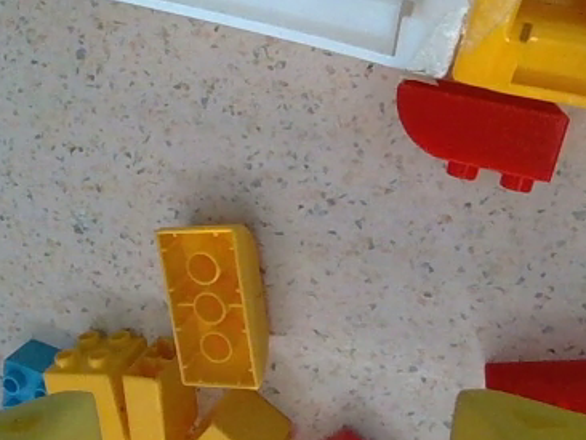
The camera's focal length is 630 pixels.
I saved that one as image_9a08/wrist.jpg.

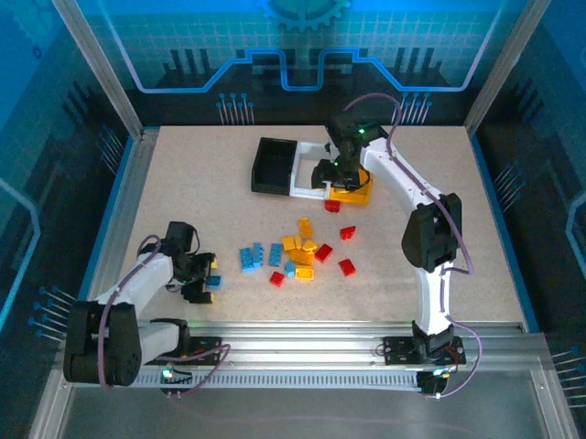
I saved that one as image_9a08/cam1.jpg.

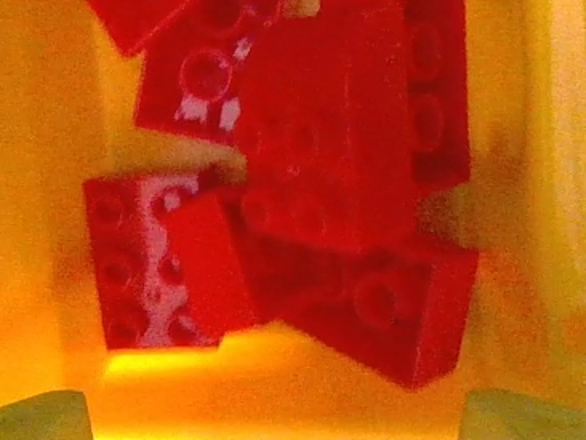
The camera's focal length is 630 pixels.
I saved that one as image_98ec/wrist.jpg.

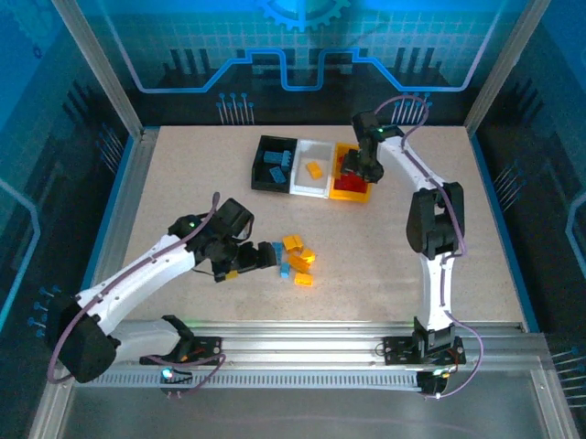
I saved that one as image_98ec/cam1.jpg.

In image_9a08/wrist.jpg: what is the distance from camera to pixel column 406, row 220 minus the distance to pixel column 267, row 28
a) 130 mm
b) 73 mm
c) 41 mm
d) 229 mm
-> c)
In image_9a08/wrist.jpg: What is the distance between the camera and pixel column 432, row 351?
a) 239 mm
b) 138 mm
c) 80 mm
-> a)
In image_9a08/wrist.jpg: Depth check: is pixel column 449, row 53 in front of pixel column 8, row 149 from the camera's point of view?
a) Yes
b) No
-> a)
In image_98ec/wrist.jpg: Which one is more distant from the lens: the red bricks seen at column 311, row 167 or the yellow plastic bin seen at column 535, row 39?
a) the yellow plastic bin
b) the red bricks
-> b)
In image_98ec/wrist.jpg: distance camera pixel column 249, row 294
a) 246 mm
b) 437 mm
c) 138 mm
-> c)
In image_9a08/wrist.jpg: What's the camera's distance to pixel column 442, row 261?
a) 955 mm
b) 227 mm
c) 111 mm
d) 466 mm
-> b)
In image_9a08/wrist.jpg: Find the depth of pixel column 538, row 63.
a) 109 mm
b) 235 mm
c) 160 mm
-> c)
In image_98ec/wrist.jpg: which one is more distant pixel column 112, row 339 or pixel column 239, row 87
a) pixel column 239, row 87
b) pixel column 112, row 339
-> b)
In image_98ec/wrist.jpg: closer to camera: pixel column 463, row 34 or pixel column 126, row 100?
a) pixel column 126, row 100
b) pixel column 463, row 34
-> b)
